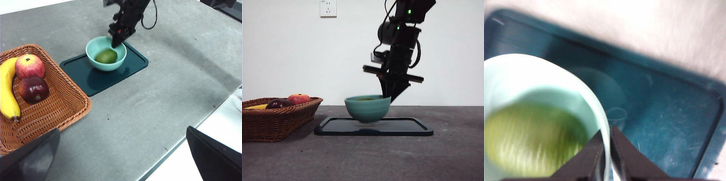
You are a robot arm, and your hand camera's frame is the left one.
The along-axis distance from the fingertips to the banana located at (7, 94) works out to 26.3 cm.
Moving straight along its axis, the tool tip reaches the level of the dull green avocado located at (106, 56) after 42.5 cm.
Centering the tool tip on the dull green avocado located at (106, 56) calls for a sideways translation of 5.5 cm to the left.
The arm's lateral step to align the jaws with the banana located at (7, 94) is 26.8 cm to the left.
